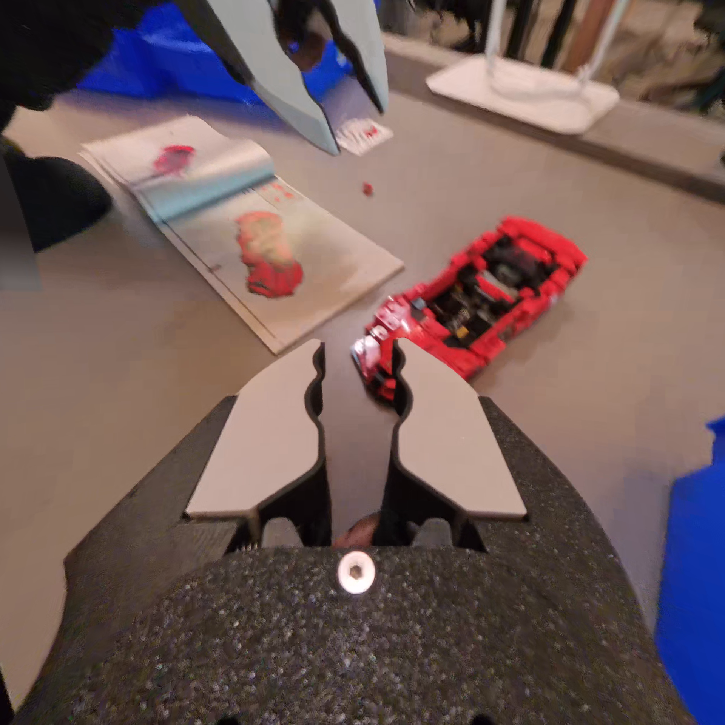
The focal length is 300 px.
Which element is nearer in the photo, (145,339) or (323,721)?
(323,721)

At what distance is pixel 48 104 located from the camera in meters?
0.241

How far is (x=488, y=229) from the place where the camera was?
269 mm

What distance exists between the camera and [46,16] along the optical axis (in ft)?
0.613

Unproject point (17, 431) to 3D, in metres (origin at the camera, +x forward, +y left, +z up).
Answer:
(0.175, 0.198, -0.040)

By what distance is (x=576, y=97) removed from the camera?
403mm

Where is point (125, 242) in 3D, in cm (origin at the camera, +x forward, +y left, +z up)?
(26.1, 20.3, 10.3)

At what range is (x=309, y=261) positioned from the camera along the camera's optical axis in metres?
0.248

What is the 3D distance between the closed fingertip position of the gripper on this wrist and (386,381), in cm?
3.9

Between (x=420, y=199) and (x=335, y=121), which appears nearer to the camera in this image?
(x=420, y=199)

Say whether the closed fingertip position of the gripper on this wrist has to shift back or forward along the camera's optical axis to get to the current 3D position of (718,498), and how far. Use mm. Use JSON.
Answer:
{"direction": "back", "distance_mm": 18}

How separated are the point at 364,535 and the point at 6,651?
0.154 metres

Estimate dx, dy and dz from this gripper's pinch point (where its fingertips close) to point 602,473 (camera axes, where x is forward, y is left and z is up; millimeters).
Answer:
(18, -130, -68)

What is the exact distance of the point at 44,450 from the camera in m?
0.169

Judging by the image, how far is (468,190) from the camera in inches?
11.81

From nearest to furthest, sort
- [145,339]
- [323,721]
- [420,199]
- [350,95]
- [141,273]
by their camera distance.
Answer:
[323,721]
[145,339]
[141,273]
[420,199]
[350,95]

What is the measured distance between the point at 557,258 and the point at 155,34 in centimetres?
54.3

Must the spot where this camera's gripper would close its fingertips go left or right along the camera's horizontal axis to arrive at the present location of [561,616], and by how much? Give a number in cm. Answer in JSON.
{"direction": "right", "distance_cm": 3.1}

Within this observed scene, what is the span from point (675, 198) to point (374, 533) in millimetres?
407

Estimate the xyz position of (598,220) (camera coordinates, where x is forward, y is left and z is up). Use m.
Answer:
(0.275, -0.214, 0.128)

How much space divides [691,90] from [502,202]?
2.829 meters

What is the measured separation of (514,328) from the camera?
193 millimetres

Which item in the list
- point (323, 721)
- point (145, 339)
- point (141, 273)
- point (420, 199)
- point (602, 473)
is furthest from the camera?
point (420, 199)

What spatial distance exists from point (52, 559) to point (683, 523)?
29.3cm

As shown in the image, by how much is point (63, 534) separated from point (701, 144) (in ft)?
2.155

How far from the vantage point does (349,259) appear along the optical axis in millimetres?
249

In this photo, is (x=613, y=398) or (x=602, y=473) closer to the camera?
(x=602, y=473)
